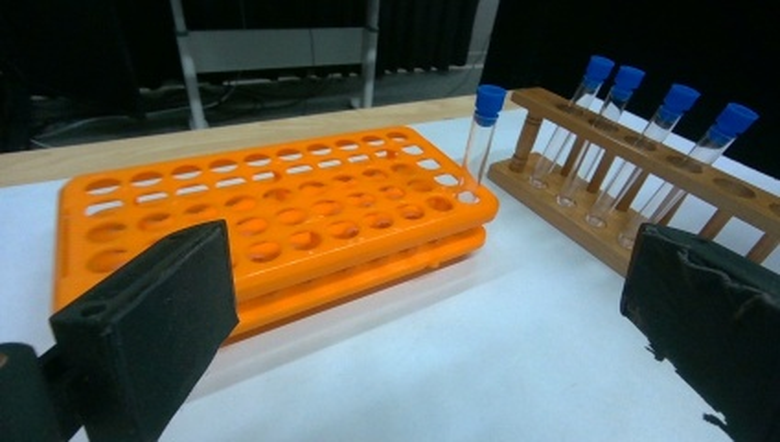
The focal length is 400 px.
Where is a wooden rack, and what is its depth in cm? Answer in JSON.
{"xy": [740, 201], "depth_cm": 22.4}
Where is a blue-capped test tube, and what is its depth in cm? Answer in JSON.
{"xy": [681, 96], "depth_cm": 24.7}
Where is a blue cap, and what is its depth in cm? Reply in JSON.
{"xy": [492, 94], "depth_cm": 22.2}
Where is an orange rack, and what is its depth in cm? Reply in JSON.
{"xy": [344, 210], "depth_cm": 23.8}
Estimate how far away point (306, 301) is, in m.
0.220
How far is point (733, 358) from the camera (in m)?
0.064
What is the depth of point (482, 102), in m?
0.226
